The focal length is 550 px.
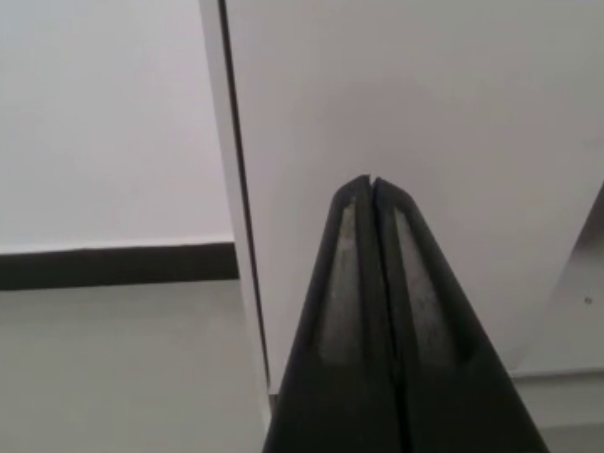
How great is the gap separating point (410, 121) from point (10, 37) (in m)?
0.440

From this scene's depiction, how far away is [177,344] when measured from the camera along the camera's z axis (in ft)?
2.385

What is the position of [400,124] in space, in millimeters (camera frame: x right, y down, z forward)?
(56, -58, 314)

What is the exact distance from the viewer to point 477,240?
0.390 meters

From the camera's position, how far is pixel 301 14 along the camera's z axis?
263mm

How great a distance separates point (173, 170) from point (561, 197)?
0.451m

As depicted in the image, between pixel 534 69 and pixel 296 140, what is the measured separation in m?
0.137

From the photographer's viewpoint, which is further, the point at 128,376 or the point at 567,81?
the point at 128,376

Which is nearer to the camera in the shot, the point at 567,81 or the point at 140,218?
the point at 567,81

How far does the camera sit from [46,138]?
632mm

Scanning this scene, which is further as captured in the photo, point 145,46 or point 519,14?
point 145,46

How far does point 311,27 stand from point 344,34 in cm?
1.7

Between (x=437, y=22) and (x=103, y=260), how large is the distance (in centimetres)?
61.0

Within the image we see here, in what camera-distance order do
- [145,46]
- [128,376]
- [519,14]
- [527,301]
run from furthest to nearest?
[128,376] → [145,46] → [527,301] → [519,14]

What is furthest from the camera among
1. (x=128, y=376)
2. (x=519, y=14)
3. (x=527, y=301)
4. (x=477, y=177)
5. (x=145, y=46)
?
(x=128, y=376)

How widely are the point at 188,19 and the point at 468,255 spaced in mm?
352

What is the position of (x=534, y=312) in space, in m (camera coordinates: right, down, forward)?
(0.198, 0.074, 0.463)

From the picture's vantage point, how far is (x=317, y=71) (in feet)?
0.935

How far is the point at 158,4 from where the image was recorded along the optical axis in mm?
532

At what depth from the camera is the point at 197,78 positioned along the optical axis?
1.927 ft

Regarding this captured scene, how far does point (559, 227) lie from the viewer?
0.388 meters

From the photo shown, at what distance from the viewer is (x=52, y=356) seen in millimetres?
721

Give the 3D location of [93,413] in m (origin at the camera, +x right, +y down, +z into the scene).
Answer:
(-0.246, 0.221, 0.667)
